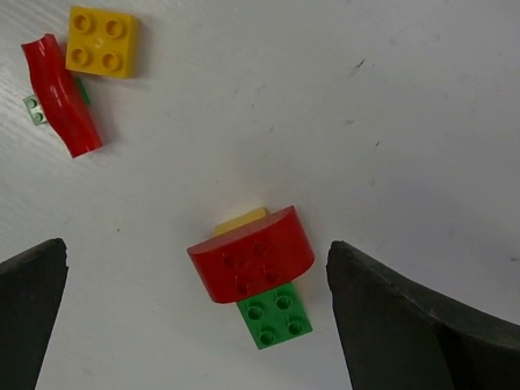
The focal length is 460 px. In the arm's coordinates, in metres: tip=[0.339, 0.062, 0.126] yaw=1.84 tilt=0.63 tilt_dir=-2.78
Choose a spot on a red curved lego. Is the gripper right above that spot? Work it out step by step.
Red curved lego: pixel (262, 254)
Spot straight below the gripper: (217, 176)
Offset right in the image ≈ 0.025 m
Offset up in the image ≈ -0.032 m
Image right, in the arm's axes = (cos(yaw), sin(yaw)) = (cos(1.84), sin(1.84)) = (-0.266, 0.964)
Image up, in the arm's axes = (-sin(yaw), cos(yaw)) = (-0.964, -0.266)
Move = offset right · image right + offset up · image up = 0.025 · (-0.266, 0.964) + (-0.032) · (-0.964, -0.266) = (0.024, 0.033) m
Target = tip + move = (0.339, 0.062) + (0.024, 0.033) = (0.363, 0.095) m
Length of the move = √(0.024² + 0.033²) = 0.041 m
Lined up (within 0.02 m)? 0.041 ≥ 0.02, so no
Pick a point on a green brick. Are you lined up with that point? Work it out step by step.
Green brick: pixel (275, 315)
Spot straight below the gripper: (217, 176)
Offset right in the image ≈ 0.032 m
Offset up in the image ≈ -0.067 m
Image right, in the arm's axes = (cos(yaw), sin(yaw)) = (cos(1.84), sin(1.84)) = (-0.266, 0.964)
Image up, in the arm's axes = (-sin(yaw), cos(yaw)) = (-0.964, -0.266)
Move = offset right · image right + offset up · image up = 0.032 · (-0.266, 0.964) + (-0.067) · (-0.964, -0.266) = (0.056, 0.049) m
Target = tip + move = (0.339, 0.062) + (0.056, 0.049) = (0.395, 0.111) m
Length of the move = √(0.056² + 0.049²) = 0.074 m
Lined up (within 0.02 m)? 0.074 ≥ 0.02, so no
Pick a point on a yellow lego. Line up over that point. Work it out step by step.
Yellow lego: pixel (102, 36)
Spot straight below the gripper: (217, 176)
Offset right in the image ≈ -0.056 m
Offset up in the image ≈ 0.075 m
Image right, in the arm's axes = (cos(yaw), sin(yaw)) = (cos(1.84), sin(1.84)) = (-0.266, 0.964)
Image up, in the arm's axes = (-sin(yaw), cos(yaw)) = (-0.964, -0.266)
Move = offset right · image right + offset up · image up = -0.056 · (-0.266, 0.964) + 0.075 · (-0.964, -0.266) = (-0.057, -0.074) m
Target = tip + move = (0.339, 0.062) + (-0.057, -0.074) = (0.282, -0.012) m
Length of the move = √((-0.057)² + (-0.074)²) = 0.093 m
Lined up already (within 0.02 m)? 0.093 ≥ 0.02, so no
